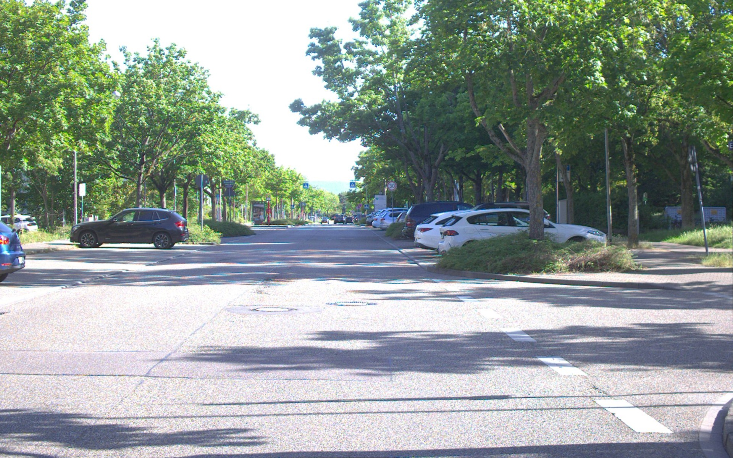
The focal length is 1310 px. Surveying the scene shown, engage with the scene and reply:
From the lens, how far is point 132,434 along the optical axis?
8714mm

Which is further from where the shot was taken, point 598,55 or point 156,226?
point 156,226

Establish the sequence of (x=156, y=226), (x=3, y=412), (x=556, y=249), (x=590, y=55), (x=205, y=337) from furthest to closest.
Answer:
1. (x=156, y=226)
2. (x=556, y=249)
3. (x=590, y=55)
4. (x=205, y=337)
5. (x=3, y=412)

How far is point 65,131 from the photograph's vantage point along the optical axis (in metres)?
43.4

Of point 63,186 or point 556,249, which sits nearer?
point 556,249

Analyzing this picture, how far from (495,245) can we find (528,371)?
1880 cm

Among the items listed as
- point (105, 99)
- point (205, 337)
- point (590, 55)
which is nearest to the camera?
point (205, 337)

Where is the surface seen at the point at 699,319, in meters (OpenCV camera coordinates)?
(4.65, 1.30, 18.10)

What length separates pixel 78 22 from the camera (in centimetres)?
4693

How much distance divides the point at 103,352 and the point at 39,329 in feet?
10.3

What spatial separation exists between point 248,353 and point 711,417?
5.43 metres

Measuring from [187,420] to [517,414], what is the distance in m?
2.41

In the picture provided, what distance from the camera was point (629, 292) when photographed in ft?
80.4

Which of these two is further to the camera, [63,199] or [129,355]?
[63,199]

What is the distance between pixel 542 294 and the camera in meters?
23.5

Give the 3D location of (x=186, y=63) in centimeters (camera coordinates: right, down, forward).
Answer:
(-1051, -944, 7722)

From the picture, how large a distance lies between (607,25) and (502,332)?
13.0m

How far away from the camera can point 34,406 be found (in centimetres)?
1002

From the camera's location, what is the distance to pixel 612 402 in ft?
33.7

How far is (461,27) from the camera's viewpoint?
27.7m

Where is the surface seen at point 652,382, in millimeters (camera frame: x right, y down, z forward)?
(2504, 1367, 11364)

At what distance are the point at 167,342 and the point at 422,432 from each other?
601cm

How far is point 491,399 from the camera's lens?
10.5 meters
